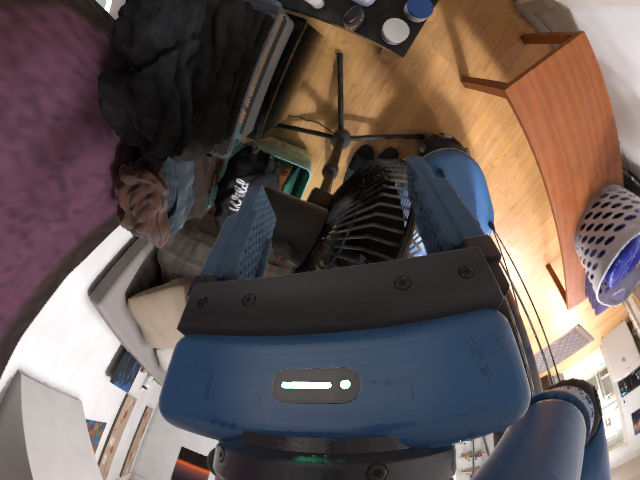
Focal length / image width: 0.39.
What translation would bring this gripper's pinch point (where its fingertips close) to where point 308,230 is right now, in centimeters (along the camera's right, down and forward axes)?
(-2.9, 1.6, 25.9)

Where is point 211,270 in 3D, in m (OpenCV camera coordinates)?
(-0.046, 0.013, 0.097)

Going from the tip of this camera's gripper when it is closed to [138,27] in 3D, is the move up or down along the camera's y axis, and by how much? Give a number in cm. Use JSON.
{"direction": "up", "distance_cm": 31.9}

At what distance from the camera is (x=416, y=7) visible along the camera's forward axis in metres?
0.36

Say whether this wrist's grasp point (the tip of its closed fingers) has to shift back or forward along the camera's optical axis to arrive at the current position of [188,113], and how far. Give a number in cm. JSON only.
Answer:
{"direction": "forward", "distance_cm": 21.9}

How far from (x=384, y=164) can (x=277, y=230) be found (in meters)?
0.20

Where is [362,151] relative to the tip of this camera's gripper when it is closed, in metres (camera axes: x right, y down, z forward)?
(0.191, -0.388, 0.958)

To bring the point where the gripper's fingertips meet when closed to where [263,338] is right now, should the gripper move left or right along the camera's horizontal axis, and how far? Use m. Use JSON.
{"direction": "left", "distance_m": 0.025}

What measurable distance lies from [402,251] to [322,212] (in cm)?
19.4

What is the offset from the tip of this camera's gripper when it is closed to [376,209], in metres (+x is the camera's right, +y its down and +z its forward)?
(0.084, -0.019, 0.252)

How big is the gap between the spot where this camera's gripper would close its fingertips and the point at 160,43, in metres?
0.41

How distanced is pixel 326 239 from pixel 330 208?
0.335 ft

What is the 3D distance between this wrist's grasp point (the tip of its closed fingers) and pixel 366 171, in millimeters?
276

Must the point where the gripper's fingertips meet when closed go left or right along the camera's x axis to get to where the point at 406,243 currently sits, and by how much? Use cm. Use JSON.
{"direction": "right", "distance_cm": 9.1}

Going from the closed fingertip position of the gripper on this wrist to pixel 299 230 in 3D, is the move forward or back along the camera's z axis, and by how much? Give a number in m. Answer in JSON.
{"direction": "forward", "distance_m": 0.258}

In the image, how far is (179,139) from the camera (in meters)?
0.41

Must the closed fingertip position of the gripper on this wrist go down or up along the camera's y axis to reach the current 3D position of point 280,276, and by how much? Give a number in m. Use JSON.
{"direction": "down", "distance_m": 0.042}

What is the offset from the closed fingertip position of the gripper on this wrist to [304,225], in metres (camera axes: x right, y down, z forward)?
(-0.036, 0.007, 0.259)

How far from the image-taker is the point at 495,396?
0.03 m

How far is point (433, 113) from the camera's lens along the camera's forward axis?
943 millimetres
